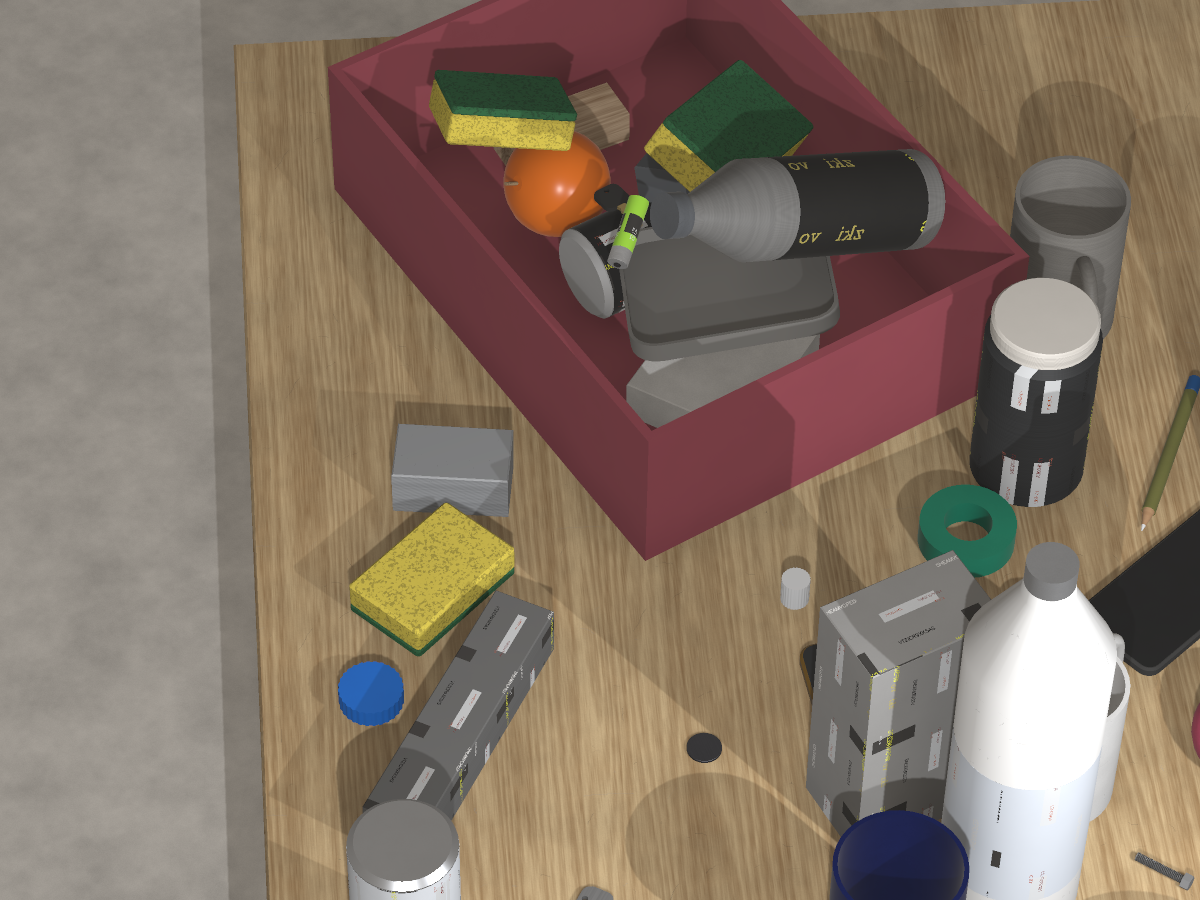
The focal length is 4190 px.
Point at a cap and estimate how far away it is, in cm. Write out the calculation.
Pixel: (371, 693)
Edges: (338, 693), (403, 693)
Apparent size = 403 - 338 = 65 px
True size ≈ 4.1 cm
Distance from the camera = focal length * true size / apparent size = 4190 * 4.1 / 65 = 264.3 cm
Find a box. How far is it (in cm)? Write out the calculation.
Pixel: (889, 692)
Edges: (814, 686), (956, 698)
Apparent size = sqrt((956 - 814)^2 + (698 - 686)^2) = 143 px
True size ≈ 8.7 cm
Distance from the camera = focal length * true size / apparent size = 4190 * 8.7 / 143 = 254.9 cm
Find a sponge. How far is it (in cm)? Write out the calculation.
Pixel: (432, 579)
Edges: (376, 627), (487, 529)
Apparent size = sqrt((487 - 376)^2 + (627 - 529)^2) = 148 px
True size ≈ 9.9 cm
Distance from the camera = focal length * true size / apparent size = 4190 * 9.9 / 148 = 280.3 cm
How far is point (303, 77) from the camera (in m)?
3.029
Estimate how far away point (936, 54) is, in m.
3.050
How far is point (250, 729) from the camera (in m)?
3.555
